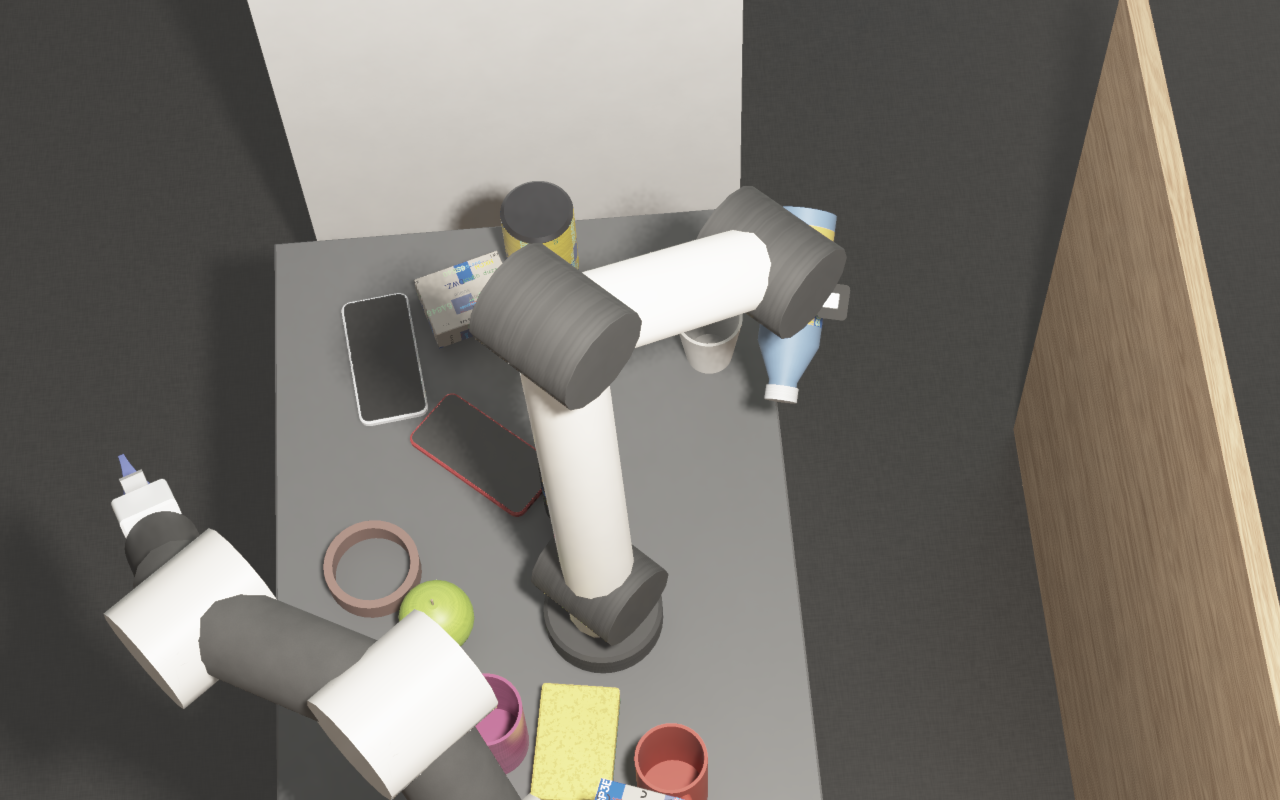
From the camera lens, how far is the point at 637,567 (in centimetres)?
214.8

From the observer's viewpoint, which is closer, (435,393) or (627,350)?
(627,350)

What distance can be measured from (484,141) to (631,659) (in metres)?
0.786

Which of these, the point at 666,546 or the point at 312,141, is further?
the point at 312,141

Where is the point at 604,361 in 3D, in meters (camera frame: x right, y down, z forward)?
(-0.026, -0.028, 1.724)

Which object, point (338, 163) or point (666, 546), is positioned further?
point (338, 163)

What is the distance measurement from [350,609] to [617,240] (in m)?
0.490

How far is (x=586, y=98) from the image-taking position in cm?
270.5

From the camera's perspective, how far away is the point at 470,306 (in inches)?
94.75

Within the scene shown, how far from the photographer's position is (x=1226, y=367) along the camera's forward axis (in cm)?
202.0

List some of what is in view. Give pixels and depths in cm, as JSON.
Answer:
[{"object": "phone", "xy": [384, 359], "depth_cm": 240.5}]

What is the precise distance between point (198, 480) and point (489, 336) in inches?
54.94

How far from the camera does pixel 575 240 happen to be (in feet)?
7.882

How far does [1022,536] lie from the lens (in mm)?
2963

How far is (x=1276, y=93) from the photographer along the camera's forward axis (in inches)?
128.30

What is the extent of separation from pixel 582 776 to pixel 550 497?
33.5cm

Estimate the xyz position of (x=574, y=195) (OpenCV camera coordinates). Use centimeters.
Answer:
(-8.0, -25.0, 288.5)

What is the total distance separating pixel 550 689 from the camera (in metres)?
2.213
